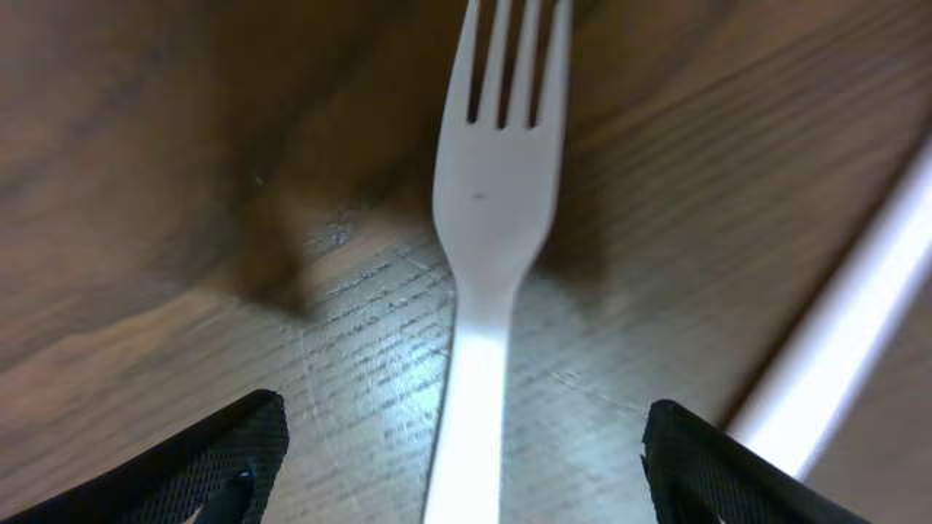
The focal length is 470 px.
**Estimate the sideways and vertical offset of the white fork near (x=497, y=176) from the gripper's line of sight. In cm, please. Answer in JSON. Use signs: + is right and down.**
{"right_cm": 1, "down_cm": -4}

**How far must the end effector move forward until its tips are level with the white fork near (x=497, y=176) (cm)? Answer in JSON.**
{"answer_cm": 3}

